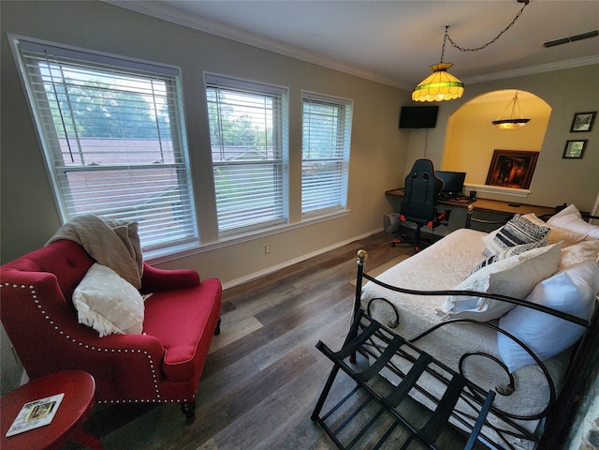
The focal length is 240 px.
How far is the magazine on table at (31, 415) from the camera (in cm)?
92.5
